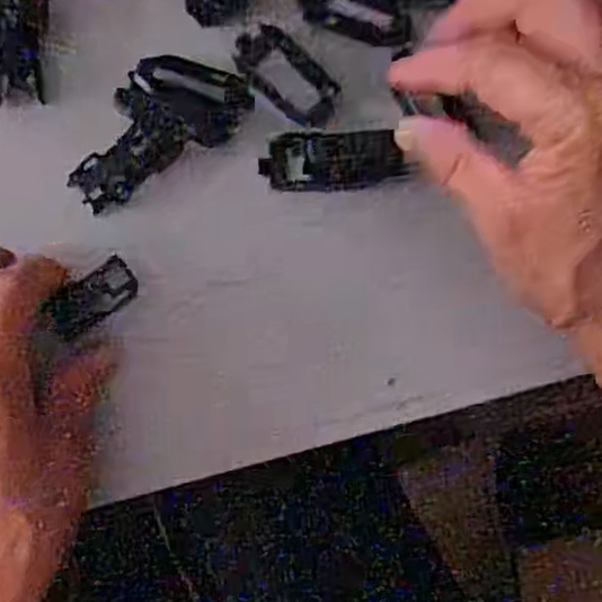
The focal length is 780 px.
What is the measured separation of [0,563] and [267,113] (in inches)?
8.52

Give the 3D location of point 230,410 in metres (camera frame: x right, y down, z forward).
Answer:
(-0.031, 0.048, 0.338)

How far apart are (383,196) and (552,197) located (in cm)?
9.4

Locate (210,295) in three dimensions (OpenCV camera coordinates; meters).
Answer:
(-0.040, -0.002, 0.345)

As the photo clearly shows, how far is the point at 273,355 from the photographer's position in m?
0.347

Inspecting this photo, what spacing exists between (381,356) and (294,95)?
0.395ft

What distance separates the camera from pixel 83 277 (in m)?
0.323

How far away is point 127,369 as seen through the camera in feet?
1.071

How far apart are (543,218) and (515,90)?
0.042 m

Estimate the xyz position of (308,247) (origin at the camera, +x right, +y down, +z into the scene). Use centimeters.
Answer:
(0.3, -2.3, 35.3)

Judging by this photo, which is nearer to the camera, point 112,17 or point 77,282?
point 77,282

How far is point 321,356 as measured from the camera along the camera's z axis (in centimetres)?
34.8

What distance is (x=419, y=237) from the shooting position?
0.352 meters

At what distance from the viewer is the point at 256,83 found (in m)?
0.354

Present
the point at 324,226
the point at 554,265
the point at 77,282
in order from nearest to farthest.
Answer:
the point at 554,265, the point at 77,282, the point at 324,226

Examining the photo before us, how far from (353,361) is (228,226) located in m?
0.081

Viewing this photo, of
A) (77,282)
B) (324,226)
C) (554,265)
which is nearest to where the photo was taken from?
(554,265)

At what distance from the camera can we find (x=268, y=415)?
1.119ft

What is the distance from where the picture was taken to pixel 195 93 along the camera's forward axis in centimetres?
34.6

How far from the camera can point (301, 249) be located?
353 mm

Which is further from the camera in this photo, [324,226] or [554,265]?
[324,226]

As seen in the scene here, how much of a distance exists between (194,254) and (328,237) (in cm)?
6.0

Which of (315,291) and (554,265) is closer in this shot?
(554,265)
